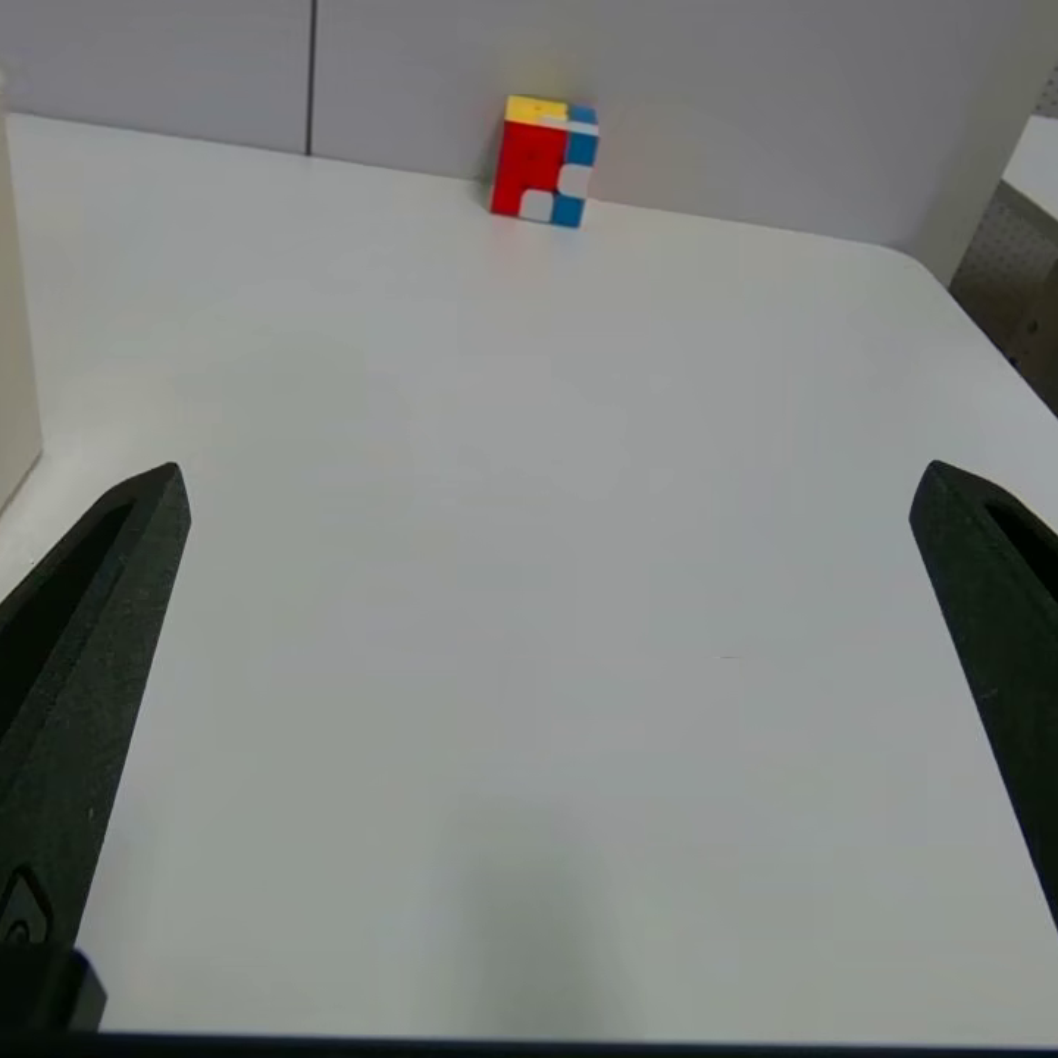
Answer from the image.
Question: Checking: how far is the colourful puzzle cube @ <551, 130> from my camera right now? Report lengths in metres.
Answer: 0.552 m

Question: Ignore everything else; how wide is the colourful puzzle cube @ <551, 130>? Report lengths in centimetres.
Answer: 5.5 cm

